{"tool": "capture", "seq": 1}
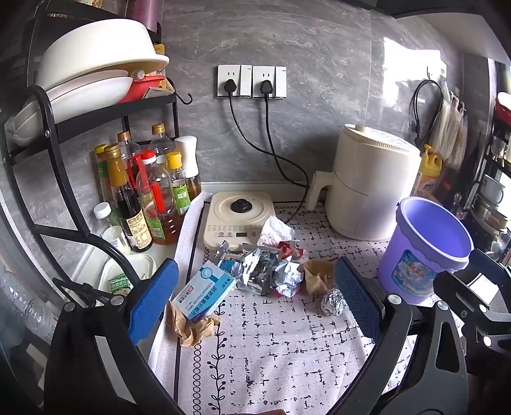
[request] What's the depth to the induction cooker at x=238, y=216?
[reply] approximately 49 centimeters
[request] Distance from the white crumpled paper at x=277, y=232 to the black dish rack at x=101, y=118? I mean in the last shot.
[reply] approximately 38 centimeters
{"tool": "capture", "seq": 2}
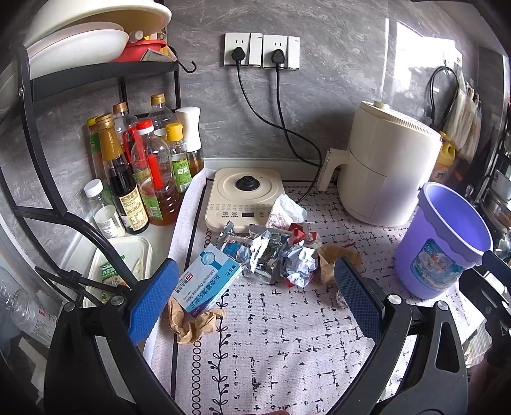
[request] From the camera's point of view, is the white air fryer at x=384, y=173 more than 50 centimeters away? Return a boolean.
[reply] false
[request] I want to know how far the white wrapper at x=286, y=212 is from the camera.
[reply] approximately 37 centimeters
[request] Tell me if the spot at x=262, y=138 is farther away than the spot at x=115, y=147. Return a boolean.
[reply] true
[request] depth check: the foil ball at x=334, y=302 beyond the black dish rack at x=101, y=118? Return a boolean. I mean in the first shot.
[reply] true
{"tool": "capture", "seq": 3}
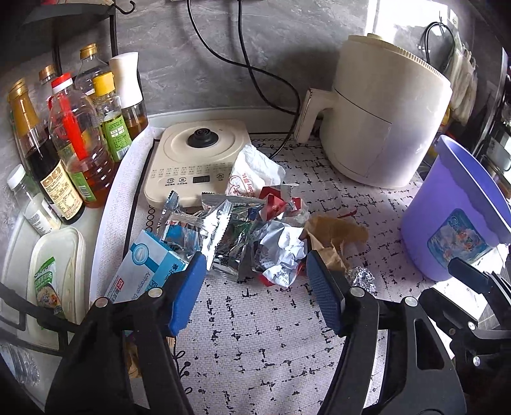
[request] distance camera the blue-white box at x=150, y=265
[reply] approximately 16 centimeters
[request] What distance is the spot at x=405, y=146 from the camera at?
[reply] approximately 24 centimeters
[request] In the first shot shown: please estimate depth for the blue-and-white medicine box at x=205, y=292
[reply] approximately 29 centimeters
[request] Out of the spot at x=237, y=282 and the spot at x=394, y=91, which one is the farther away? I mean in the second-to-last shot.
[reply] the spot at x=394, y=91
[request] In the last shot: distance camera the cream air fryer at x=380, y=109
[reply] approximately 22 centimeters
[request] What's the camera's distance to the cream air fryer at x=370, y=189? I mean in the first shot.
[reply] approximately 37 centimeters
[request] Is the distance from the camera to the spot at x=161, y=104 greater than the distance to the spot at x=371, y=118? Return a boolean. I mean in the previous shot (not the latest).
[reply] true
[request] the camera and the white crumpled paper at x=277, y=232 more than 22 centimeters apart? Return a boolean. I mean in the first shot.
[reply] true
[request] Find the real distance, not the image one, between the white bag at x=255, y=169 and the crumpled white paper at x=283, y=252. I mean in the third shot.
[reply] approximately 13 centimeters
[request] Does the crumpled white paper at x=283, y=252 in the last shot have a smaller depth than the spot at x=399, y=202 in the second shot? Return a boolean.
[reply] true
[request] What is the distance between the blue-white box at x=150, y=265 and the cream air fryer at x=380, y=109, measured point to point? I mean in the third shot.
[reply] approximately 35 centimeters
